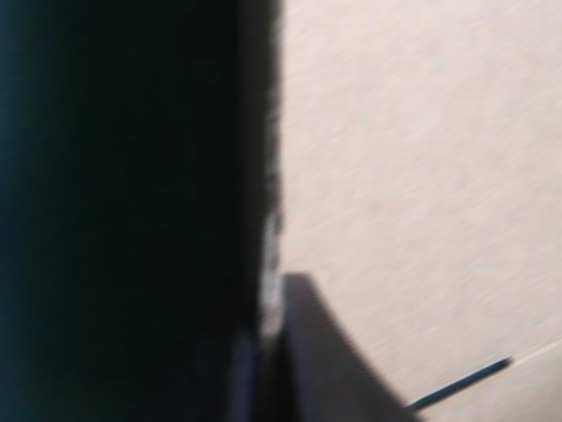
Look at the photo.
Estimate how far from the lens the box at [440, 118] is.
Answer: 247 mm
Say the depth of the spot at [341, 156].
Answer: 226 mm
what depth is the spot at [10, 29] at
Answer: 157 mm
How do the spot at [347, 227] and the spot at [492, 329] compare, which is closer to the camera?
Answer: the spot at [347, 227]
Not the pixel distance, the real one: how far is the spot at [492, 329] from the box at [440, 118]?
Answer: 89 mm
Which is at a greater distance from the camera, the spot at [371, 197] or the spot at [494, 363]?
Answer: the spot at [494, 363]
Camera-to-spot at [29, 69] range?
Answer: 161 mm
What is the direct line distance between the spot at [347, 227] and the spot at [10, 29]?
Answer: 120 mm
